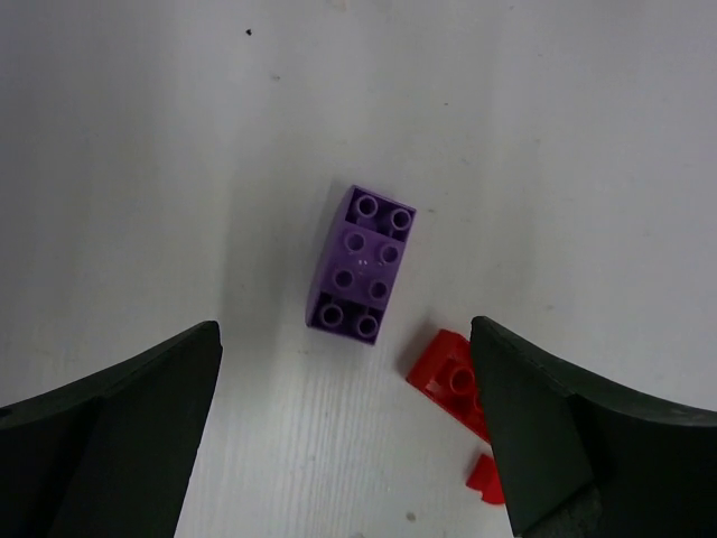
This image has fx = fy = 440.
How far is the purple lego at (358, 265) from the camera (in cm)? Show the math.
Actual size ≈ 6.1 cm
Edges: (337, 333), (380, 196)
Size in the image = √((380 − 337)² + (333 − 196)²) = 144 px
Depth = focal length × actual size / size in the image = 440 × 6.1 / 144 = 18.6 cm
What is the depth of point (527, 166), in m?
0.231
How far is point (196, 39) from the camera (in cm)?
18.3
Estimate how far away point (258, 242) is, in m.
0.193
